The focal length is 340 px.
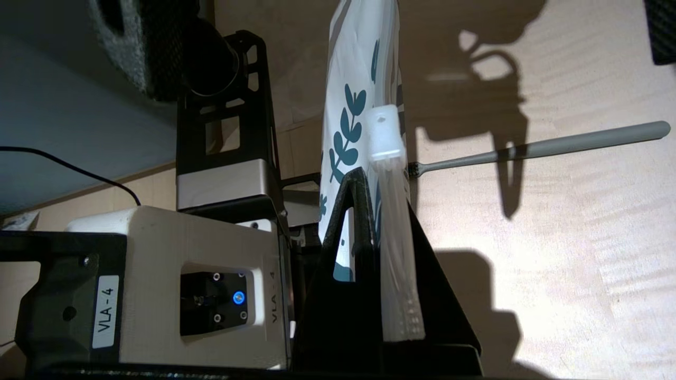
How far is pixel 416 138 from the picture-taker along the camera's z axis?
26.7cm

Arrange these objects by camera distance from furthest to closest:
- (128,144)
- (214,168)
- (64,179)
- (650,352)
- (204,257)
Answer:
(64,179), (128,144), (214,168), (204,257), (650,352)

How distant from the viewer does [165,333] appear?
9.19 inches

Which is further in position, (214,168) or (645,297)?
(214,168)

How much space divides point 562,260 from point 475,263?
0.173ft

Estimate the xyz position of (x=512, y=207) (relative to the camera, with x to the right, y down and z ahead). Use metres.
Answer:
(0.119, 0.012, 0.234)

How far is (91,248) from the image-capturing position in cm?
20.3

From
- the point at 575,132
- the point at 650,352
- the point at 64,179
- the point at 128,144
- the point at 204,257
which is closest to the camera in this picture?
the point at 650,352

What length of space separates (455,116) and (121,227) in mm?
248

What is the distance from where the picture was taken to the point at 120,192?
4.560 feet

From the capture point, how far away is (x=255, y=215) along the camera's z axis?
46.5cm

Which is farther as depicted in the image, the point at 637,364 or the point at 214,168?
the point at 214,168

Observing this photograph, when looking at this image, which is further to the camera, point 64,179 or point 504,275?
point 64,179

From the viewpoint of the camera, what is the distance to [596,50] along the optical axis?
0.794 feet

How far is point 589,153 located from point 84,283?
1.080 ft

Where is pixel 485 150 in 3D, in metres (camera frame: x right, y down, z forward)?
(0.107, -0.028, 0.248)

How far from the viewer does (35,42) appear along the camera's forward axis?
2.329ft

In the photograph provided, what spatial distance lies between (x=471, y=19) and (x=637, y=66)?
12.0 centimetres

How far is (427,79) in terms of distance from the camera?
27.7 centimetres

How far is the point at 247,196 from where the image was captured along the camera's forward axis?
455mm

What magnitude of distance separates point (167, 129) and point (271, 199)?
2.633 feet

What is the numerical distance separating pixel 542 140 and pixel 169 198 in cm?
130.8

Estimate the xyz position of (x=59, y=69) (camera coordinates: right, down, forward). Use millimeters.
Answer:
(-637, -272, 771)
